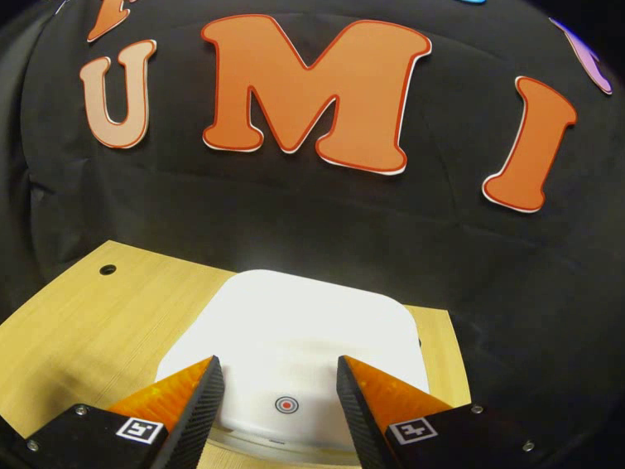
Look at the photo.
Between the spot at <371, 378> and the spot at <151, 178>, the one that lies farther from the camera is the spot at <151, 178>.
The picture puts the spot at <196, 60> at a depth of 32 centimetres.
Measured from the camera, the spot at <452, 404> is 36 centimetres away.
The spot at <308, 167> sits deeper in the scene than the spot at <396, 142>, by 6 centimetres.
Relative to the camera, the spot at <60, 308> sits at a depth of 40 centimetres.
